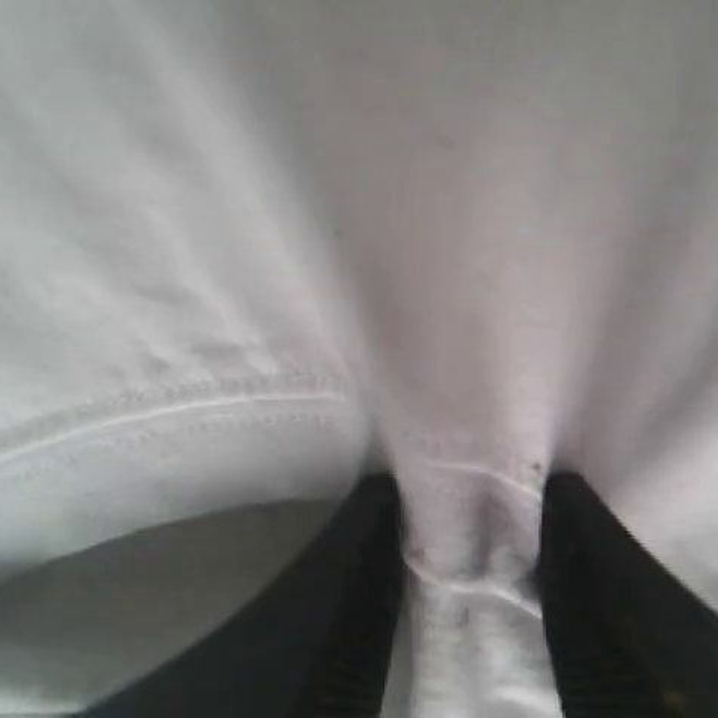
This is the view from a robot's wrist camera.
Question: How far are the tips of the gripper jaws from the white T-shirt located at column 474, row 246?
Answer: about 0.046m

